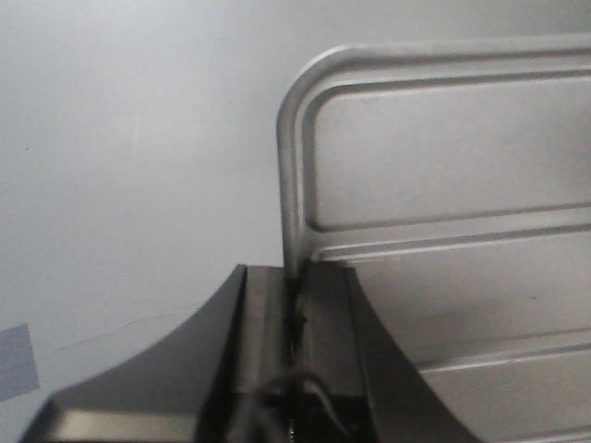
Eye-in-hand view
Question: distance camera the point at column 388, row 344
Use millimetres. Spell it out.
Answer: eighty-seven millimetres

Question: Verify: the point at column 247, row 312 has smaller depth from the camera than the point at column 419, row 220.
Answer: yes

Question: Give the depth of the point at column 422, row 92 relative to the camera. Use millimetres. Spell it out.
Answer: one hundred twelve millimetres

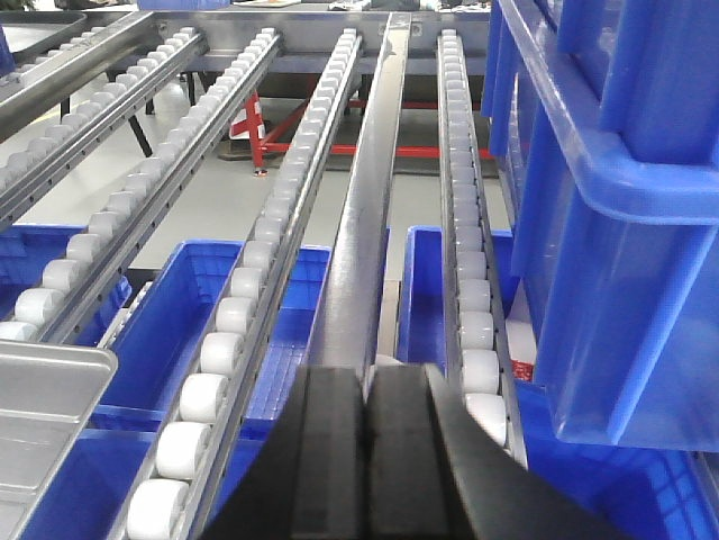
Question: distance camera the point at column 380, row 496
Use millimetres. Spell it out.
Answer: seventy-nine millimetres

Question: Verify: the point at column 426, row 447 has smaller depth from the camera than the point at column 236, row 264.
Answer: yes

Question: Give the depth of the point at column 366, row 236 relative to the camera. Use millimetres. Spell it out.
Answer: four hundred forty-three millimetres

